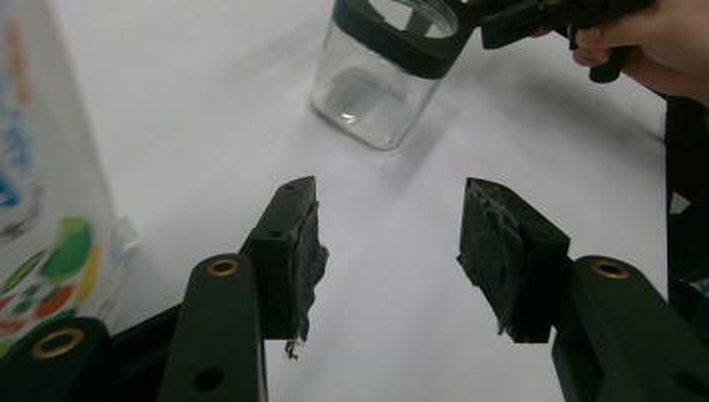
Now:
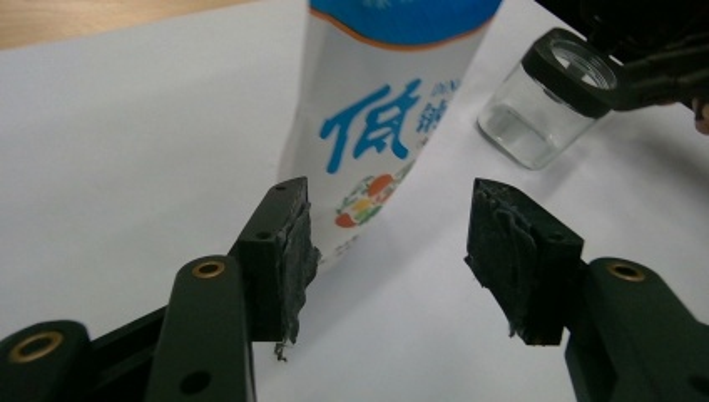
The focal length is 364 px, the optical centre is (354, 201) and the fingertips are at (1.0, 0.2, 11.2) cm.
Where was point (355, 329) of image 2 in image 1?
out of view
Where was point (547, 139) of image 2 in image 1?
[408, 103]
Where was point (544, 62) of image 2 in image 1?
[358, 16]
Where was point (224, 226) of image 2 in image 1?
out of view
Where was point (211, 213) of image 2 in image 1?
out of view
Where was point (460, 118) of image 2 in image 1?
[290, 98]
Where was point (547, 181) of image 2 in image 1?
[408, 160]
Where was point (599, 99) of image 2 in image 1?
[432, 55]
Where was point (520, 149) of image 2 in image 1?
[371, 126]
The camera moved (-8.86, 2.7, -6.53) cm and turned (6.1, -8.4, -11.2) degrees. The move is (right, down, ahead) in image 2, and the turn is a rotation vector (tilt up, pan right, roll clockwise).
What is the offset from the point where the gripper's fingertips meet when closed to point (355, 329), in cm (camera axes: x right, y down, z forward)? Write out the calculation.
Same point in image 1: out of view, so can't triangulate
Estimated depth ≈ 19.3 cm
Right of the camera = (x − centre x) × depth ÷ focal length = (355 − 354) × 19.3 ÷ 364 = 0.1 cm
Down from the camera = (y − centre y) × depth ÷ focal length = (329 − 201) × 19.3 ÷ 364 = 6.8 cm
From the fingertips = (right, down, depth) − fingertips = (0.1, 6.8, 19.3) − (1.0, 0.2, 11.2) = (-0.9, 6.6, 8.1) cm
Between the fingers? no
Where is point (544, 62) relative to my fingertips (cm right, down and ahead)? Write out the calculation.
Same point in image 1: (358, 16)
Lens distortion: small
Without the rotation = (358, 16) rotated by (-6.1, 8.4, 11.2) degrees = (442, 69)
Shift in x = 442 − 544 = -102 px
Pixels from centre = 442 − 354 = 88 px
Depth = (focal length × move right − pixels from centre × move ahead) ÷ shift = (364 × (-8.86) − 88 × (-6.53)) ÷ (-102) = (-3225.04 − (-574.64)) ÷ (-102) = -2650.4 ÷ (-102) = 26.0 cm
Right of the camera = (x − centre x) × depth ÷ focal length = (544 − 354) × 26.0 ÷ 364 = 13.6 cm
Down from the camera = (y − centre y) × depth ÷ focal length = (62 − 201) × 26.0 ÷ 364 = -9.9 cm
From the fingertips = (right, down, depth) − fingertips = (13.6, -9.9, 26.0) − (1.0, 0.2, 11.2) = (12.6, -10.1, 14.8) cm
Between the fingers? no
